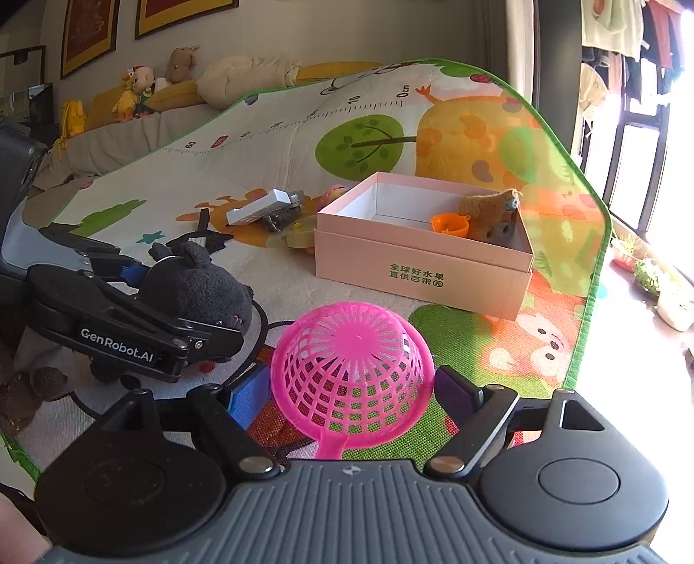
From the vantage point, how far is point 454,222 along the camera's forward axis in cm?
40.2

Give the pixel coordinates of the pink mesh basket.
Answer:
(351,373)

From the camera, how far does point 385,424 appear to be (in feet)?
0.396

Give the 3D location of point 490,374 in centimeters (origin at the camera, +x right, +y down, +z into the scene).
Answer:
(10.5, 6.2, 22.3)

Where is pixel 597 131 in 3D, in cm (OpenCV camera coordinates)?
(249.5, -162.3, 226.0)

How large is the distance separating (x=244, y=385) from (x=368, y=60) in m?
1.388

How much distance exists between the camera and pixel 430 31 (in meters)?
0.974

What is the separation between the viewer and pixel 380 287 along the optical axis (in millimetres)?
303

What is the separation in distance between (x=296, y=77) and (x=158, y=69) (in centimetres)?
93.6

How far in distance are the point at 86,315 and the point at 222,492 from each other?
0.100 m

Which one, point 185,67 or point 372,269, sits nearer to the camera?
point 372,269

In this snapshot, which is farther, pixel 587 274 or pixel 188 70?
pixel 188 70

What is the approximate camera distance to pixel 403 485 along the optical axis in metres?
0.050

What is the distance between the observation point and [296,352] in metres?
0.133

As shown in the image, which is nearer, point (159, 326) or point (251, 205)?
point (159, 326)

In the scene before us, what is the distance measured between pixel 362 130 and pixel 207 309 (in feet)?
1.526

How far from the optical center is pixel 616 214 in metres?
2.242

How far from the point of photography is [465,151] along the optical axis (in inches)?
18.04
